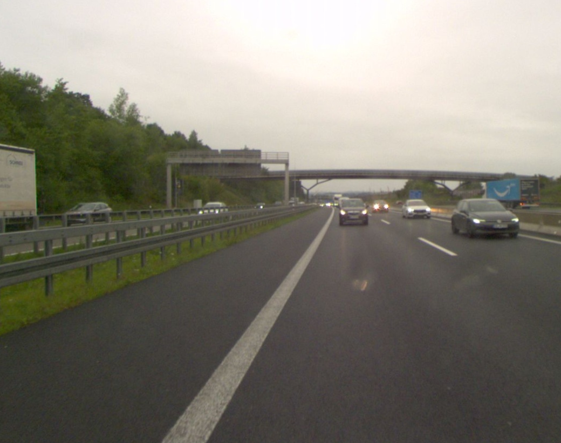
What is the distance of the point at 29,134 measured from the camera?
4256 cm

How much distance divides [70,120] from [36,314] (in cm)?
4654

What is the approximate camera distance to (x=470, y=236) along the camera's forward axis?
59.2 feet

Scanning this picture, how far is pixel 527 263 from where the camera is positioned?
36.7ft

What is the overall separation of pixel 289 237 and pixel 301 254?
656cm

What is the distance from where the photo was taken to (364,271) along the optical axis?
11142mm

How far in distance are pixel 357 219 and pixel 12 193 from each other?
1775cm

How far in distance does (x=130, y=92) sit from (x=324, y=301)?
250 feet

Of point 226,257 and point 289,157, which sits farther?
point 289,157

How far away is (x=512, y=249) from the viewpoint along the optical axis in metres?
13.9

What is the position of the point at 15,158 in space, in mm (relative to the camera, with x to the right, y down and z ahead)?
(-11092, -2709, 22753)

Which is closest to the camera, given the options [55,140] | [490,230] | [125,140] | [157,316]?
[157,316]

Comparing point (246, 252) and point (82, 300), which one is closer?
point (82, 300)

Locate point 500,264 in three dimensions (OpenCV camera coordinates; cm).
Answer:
(532, 105, 1119)

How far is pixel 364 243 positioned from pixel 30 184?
50.9 ft

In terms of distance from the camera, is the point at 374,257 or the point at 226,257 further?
the point at 226,257

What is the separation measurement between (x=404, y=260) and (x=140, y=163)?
54721 mm

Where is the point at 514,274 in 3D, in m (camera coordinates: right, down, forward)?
(4.89, 1.11, 9.62)

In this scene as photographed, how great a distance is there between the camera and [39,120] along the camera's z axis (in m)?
48.7

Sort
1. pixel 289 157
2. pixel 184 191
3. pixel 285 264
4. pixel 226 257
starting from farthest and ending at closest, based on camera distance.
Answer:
pixel 184 191
pixel 289 157
pixel 226 257
pixel 285 264

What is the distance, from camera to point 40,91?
47071mm

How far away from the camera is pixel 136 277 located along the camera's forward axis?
12137 millimetres

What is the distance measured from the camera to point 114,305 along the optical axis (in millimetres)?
8845
